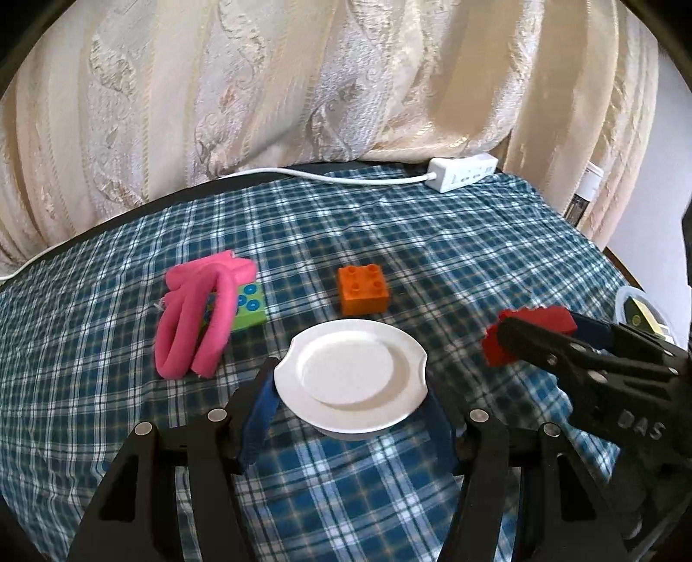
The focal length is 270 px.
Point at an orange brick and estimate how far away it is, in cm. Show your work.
Pixel: (363, 293)
Edges: (339, 292), (386, 286)
Size in the image = sqrt((386 - 339)**2 + (292 - 286)**2) = 47 px
Actual size ~ 3.3 cm
Distance from the camera = focal length * actual size / size in the image = 270 * 3.3 / 47 = 19.0 cm
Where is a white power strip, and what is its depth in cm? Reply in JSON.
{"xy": [453, 172], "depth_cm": 32.4}
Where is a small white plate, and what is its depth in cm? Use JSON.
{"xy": [354, 375], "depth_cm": 10.7}
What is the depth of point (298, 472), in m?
0.117
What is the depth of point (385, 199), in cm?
30.8
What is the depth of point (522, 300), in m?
0.210
